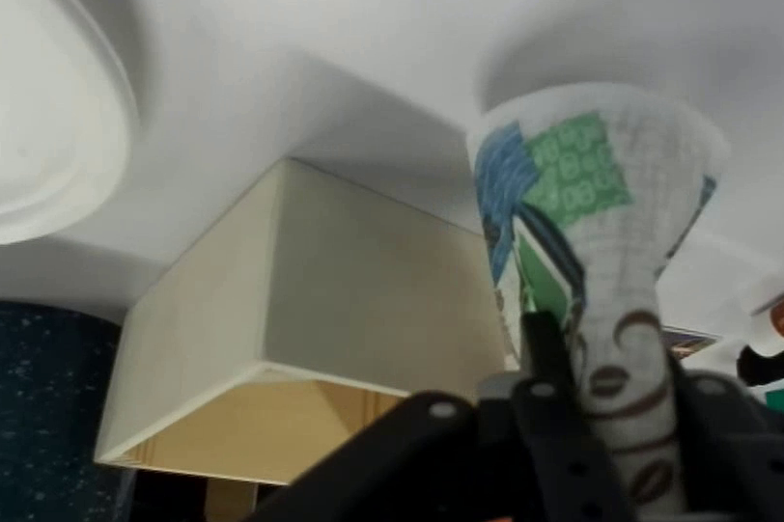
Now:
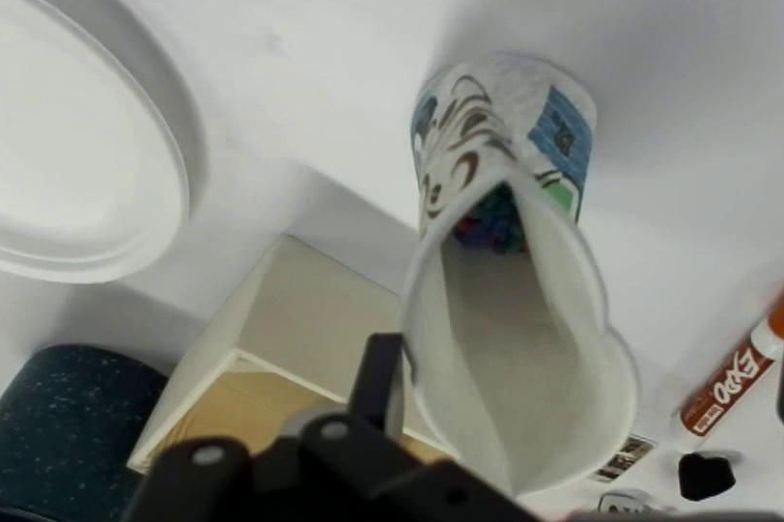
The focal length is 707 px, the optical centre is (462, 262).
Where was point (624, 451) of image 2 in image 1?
[681, 347]
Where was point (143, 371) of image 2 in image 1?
[81, 324]
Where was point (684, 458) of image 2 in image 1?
[745, 350]
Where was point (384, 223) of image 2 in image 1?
[440, 135]
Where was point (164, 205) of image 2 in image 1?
[96, 136]
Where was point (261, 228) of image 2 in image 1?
[247, 150]
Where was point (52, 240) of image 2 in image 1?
out of view
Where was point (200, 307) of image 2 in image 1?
[155, 248]
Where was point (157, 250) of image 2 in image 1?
[92, 198]
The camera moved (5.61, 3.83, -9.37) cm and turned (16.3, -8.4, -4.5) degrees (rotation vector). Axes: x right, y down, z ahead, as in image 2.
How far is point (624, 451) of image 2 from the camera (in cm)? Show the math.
Same point in image 1: (681, 347)
Lens distortion: small
Without the rotation = (681, 347) rotated by (-16.3, 8.4, 4.5) degrees = (809, 602)
Parallax in x = 809 - 624 = 185 px
Pixels from centre = 809 - 462 = 347 px
Depth = (focal length * move right - pixels from centre * move ahead) / parallax = (707 * 5.61 - 347 * (-9.37)) / 185 = (3966.27 - (-3251.39)) / 185 = 7217.66 / 185 = 39.0 cm
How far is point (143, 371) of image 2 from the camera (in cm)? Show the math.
Same point in image 1: (81, 324)
Lens distortion: small
Without the rotation = (81, 324) rotated by (-16.3, 8.4, 4.5) degrees = (177, 499)
Parallax in y = 499 - 371 = 128 px
Pixels from centre = 499 - 262 = 237 px
Depth = (focal length * move down - pixels from centre * move ahead) / parallax = (707 * 3.83 - 237 * (-9.37)) / 128 = (2707.81 - (-2220.69)) / 128 = 4928.5 / 128 = 38.5 cm
